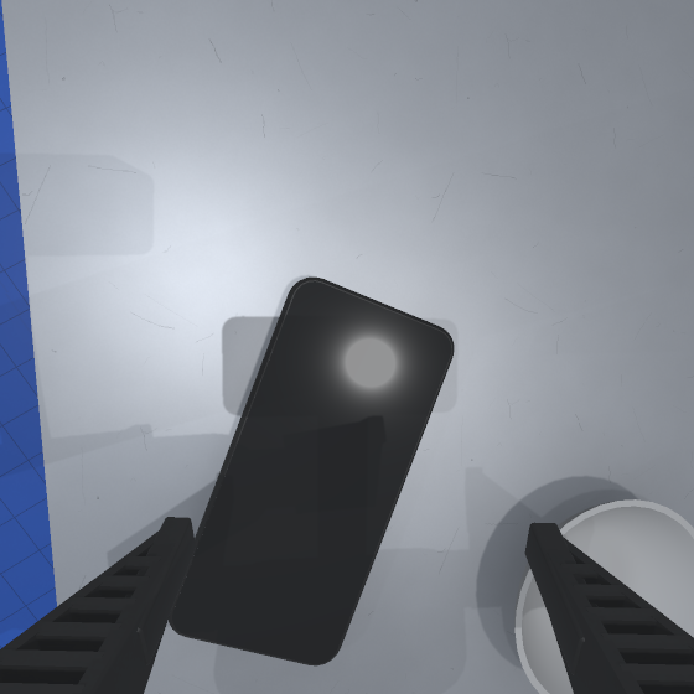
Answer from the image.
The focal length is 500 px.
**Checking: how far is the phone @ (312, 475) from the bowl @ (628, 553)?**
7 in

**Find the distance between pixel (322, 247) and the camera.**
8 in

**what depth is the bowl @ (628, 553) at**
10 in

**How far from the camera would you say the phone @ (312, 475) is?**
8 in

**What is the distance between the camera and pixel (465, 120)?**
9 in

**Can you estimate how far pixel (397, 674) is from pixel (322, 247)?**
8 in

